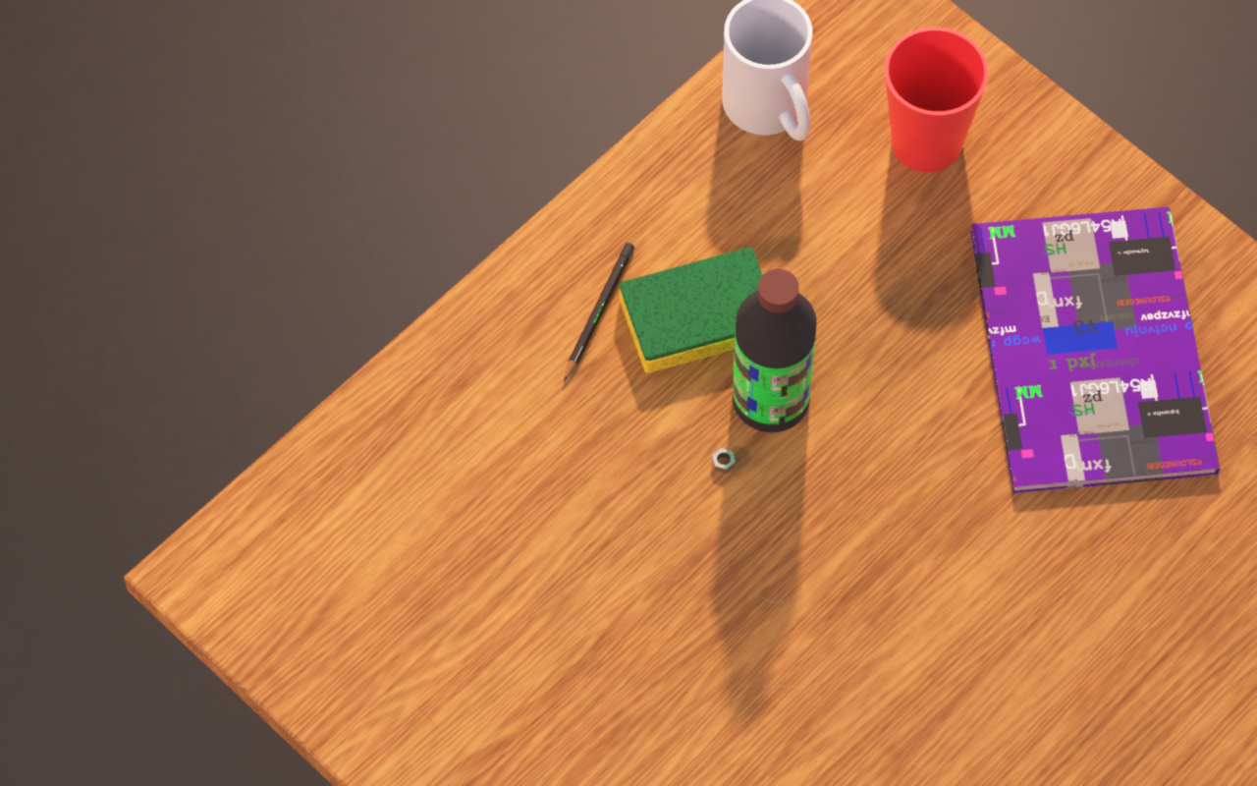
Taking depth into account, the mug at (x=767, y=68) and the book at (x=1093, y=350) are 34 centimeters apart.
Seen from the camera, the nut at (x=724, y=467) lies at a depth of 280 centimeters.
The cup at (x=933, y=95) has a depth from the camera of 293 centimeters.
The camera depth at point (x=788, y=33) is 292 centimeters.
Of point (x=259, y=211) and the mug at (x=767, y=68), the one sitting further away is point (x=259, y=211).
The camera is separated from point (x=1011, y=468) by 280 centimeters.
The camera depth at the book at (x=1093, y=350) is 284 centimeters.
